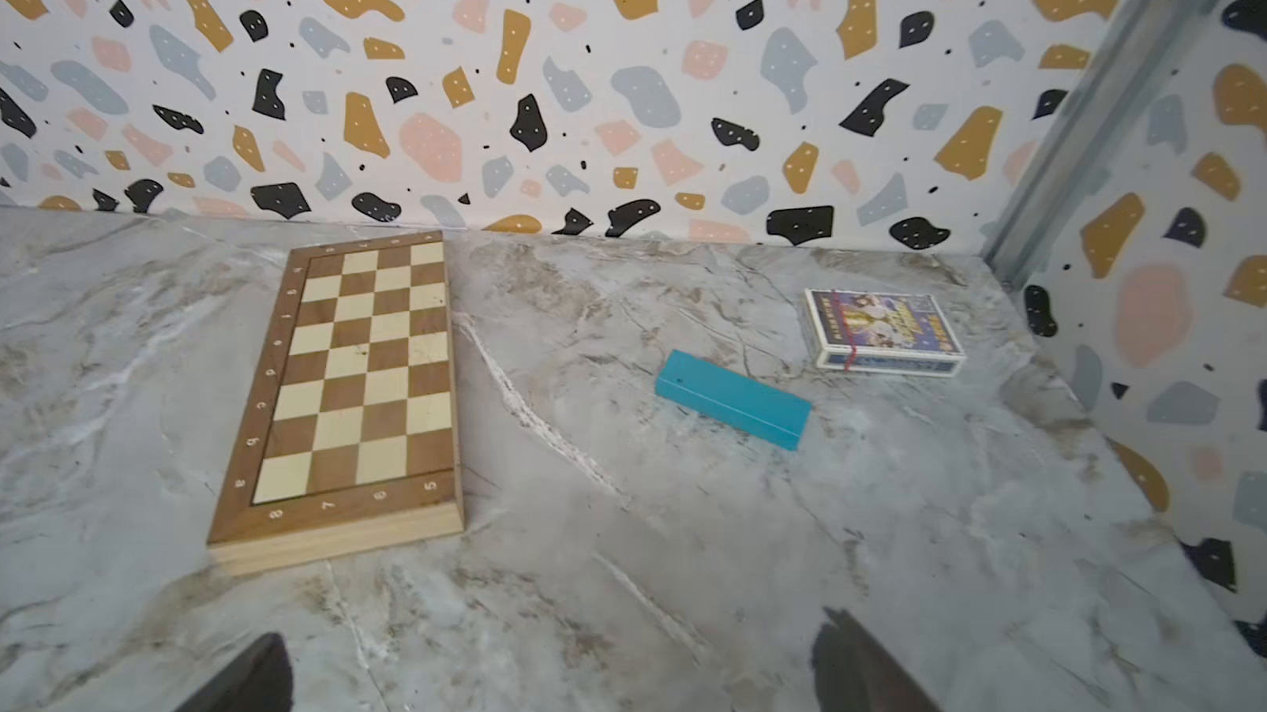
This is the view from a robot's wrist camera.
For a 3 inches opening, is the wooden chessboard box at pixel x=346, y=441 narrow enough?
No.

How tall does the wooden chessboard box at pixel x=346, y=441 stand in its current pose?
1.3 inches.

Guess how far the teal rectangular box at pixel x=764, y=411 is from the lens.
12.5 inches.

